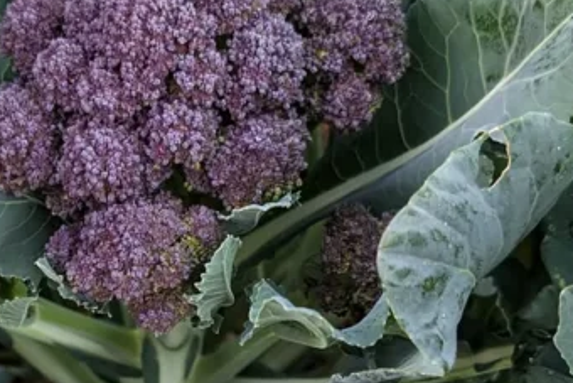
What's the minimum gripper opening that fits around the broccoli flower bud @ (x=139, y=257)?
5.4 cm

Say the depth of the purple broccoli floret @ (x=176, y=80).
58.1 cm

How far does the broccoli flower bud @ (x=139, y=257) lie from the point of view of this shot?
55.7 cm

